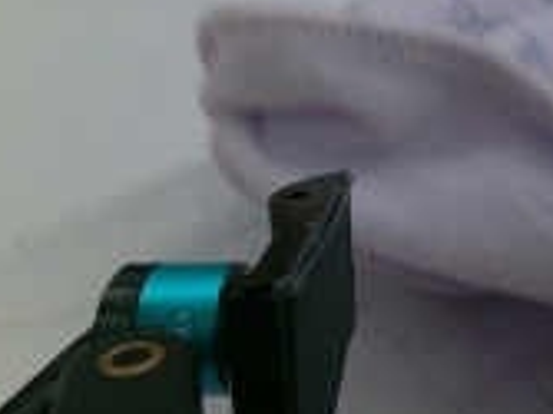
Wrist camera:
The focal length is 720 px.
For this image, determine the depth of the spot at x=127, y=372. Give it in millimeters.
It's roughly 69mm from the lens.
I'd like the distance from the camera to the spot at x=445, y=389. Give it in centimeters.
I'd estimate 17.2cm.
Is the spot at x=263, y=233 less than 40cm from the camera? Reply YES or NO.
YES
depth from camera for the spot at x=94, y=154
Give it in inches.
The spot at x=94, y=154 sits about 9.1in away.
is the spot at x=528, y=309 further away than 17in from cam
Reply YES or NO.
NO
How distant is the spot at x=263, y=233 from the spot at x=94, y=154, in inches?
Estimated: 2.3in.
